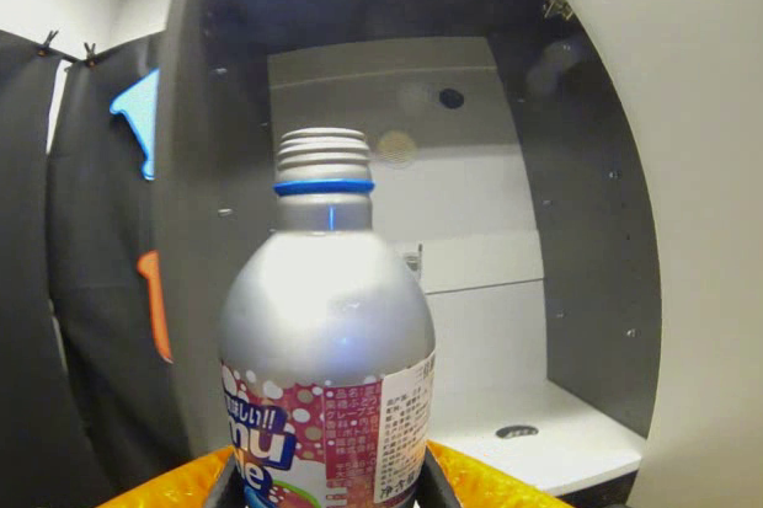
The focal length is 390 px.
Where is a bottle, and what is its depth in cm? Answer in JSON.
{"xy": [326, 322], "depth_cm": 8.6}
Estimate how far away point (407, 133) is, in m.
0.485
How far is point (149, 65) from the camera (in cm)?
79.4
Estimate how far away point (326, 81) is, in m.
0.499
